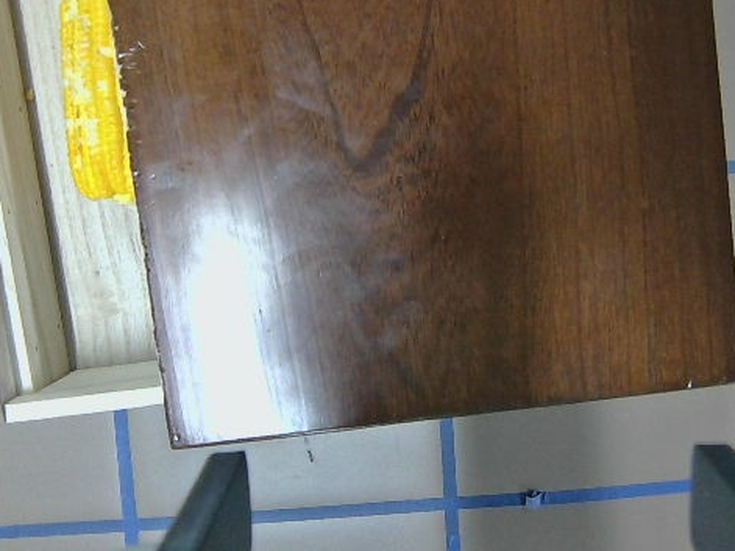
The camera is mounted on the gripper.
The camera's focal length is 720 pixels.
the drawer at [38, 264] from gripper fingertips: 320 millimeters
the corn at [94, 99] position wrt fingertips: 171 millimeters to the left, 87 millimeters up and 211 millimeters forward
